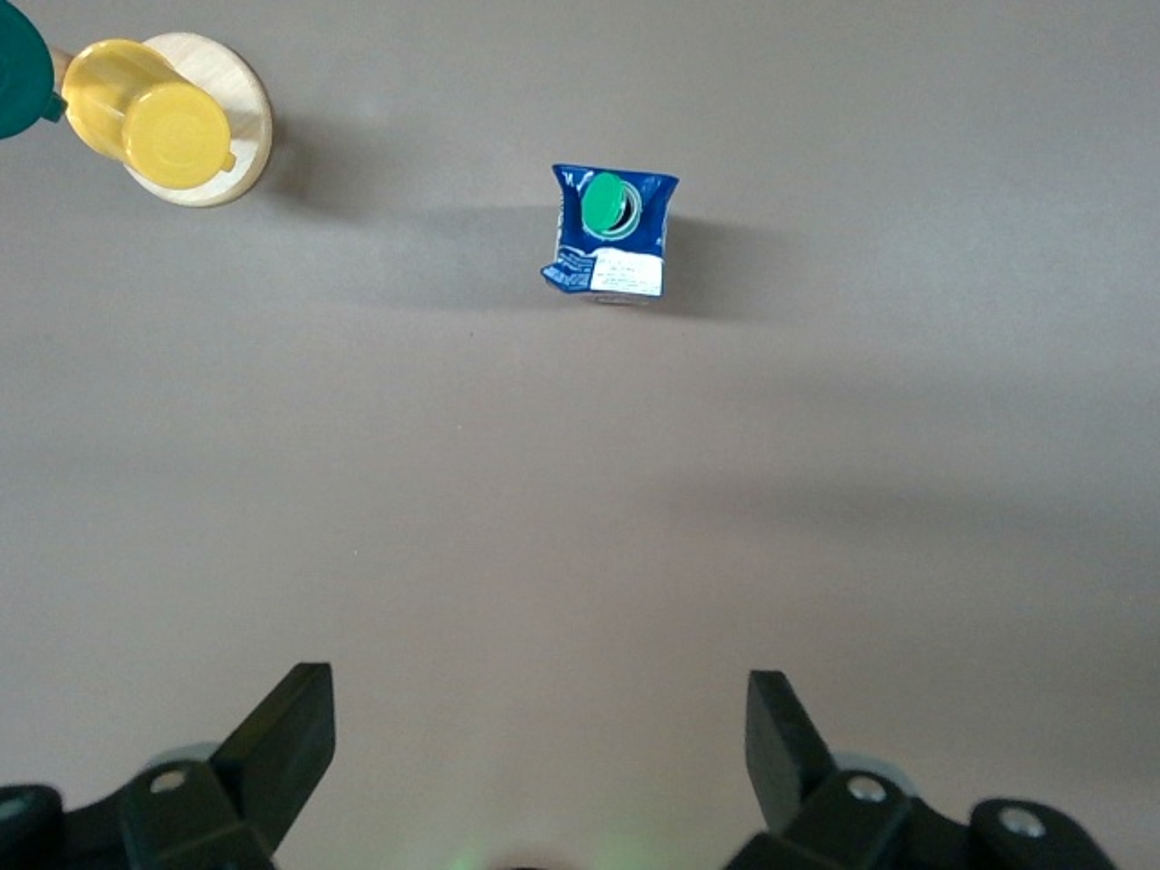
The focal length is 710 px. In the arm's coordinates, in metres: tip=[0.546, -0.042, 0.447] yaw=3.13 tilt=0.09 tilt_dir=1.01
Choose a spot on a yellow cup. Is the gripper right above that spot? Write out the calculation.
Yellow cup: pixel (135, 109)
Going straight down, the gripper lands at: (598, 428)
Error right in the picture ≈ -0.269 m
Error up in the picture ≈ 0.221 m
Picture right, in the arm's axes = (cos(yaw), sin(yaw)) = (cos(3.13), sin(3.13)) = (-1.000, 0.012)
Picture up, in the arm's axes = (-sin(yaw), cos(yaw)) = (-0.012, -1.000)
Move = error right · picture right + error up · picture up = -0.269 · (-1.000, 0.012) + 0.221 · (-0.012, -1.000) = (0.266, -0.224) m
Target = tip + move = (0.546, -0.042) + (0.266, -0.224) = (0.812, -0.266) m
Distance to move = √(0.266² + (-0.224)²) = 0.348 m
Lined up (within 0.02 m)? 0.348 ≥ 0.02, so no
